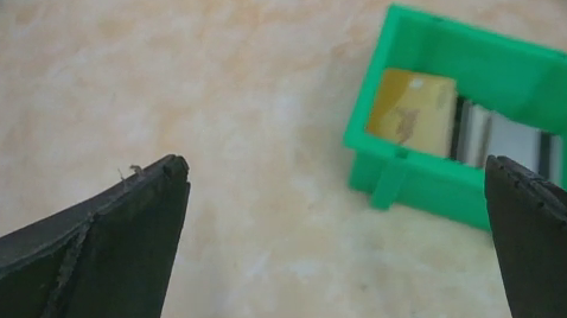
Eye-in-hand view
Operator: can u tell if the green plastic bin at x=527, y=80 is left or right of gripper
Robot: My answer: right.
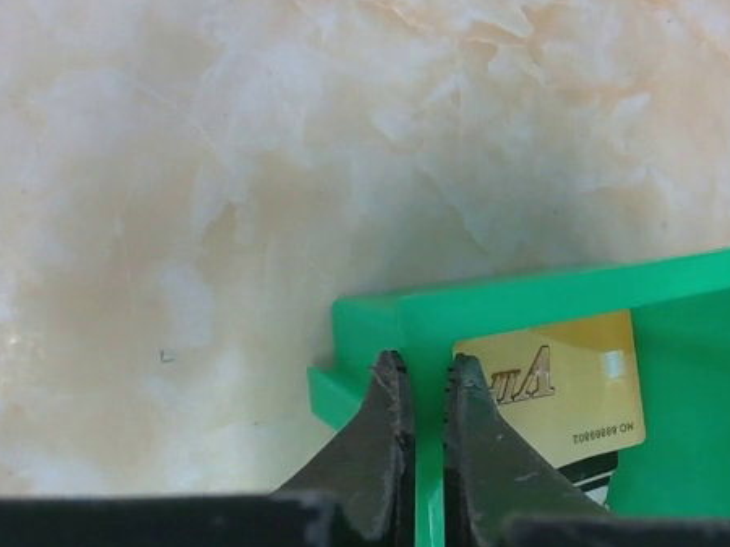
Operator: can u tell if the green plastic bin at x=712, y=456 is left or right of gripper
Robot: My answer: right.
